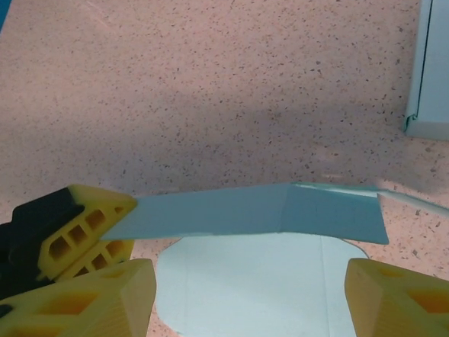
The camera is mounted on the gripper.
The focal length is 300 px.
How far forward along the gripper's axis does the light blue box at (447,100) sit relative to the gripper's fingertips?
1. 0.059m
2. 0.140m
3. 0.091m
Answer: 2
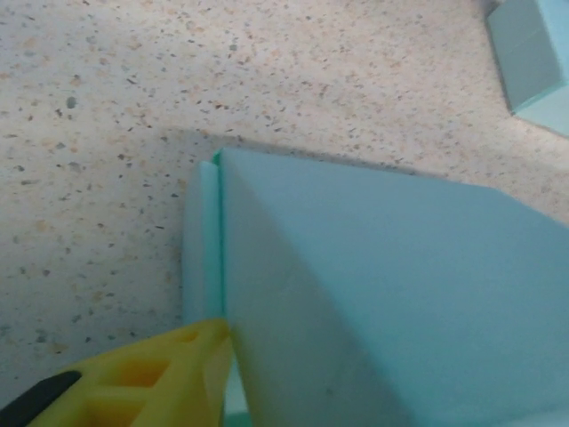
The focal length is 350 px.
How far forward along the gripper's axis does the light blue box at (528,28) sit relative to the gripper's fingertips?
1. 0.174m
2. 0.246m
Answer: 2
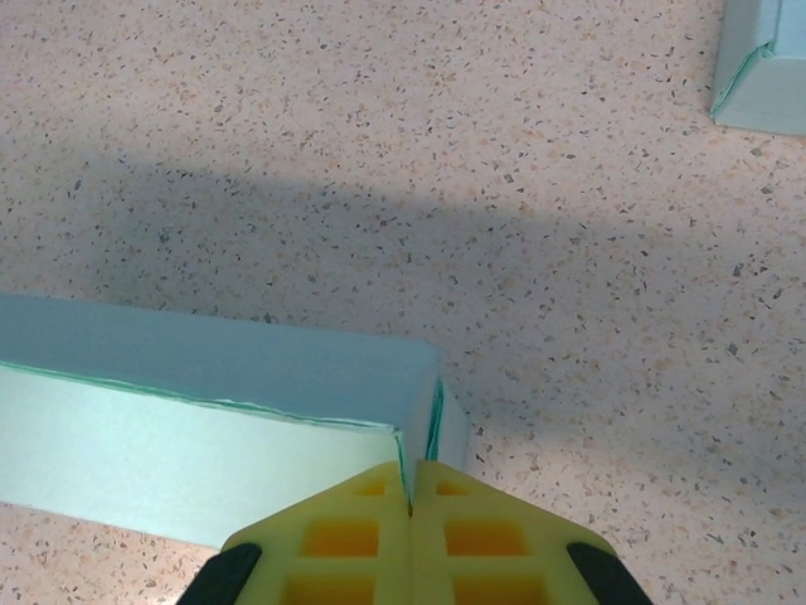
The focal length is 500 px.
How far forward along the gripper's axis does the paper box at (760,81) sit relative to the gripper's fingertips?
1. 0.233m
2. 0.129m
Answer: 2
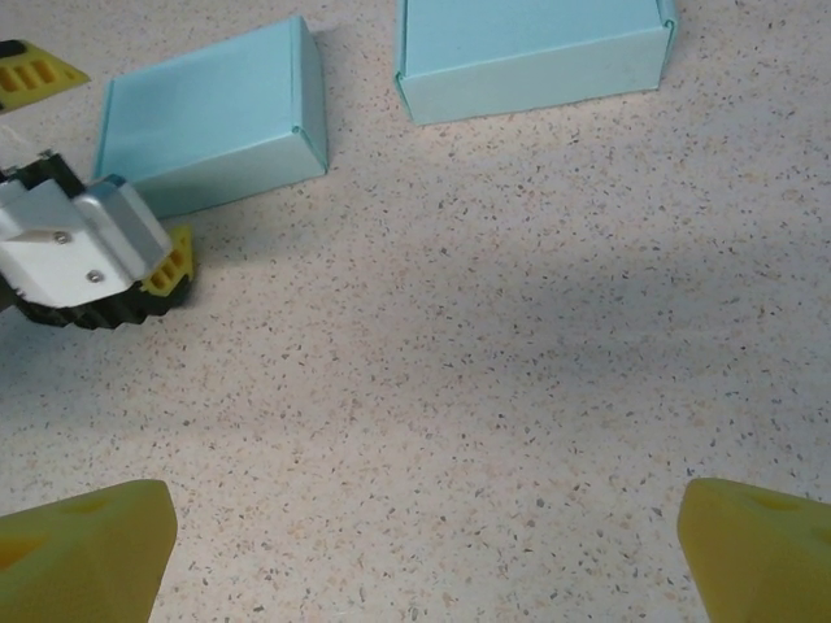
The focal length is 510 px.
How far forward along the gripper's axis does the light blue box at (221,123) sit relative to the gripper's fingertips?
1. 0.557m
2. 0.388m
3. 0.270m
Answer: 3
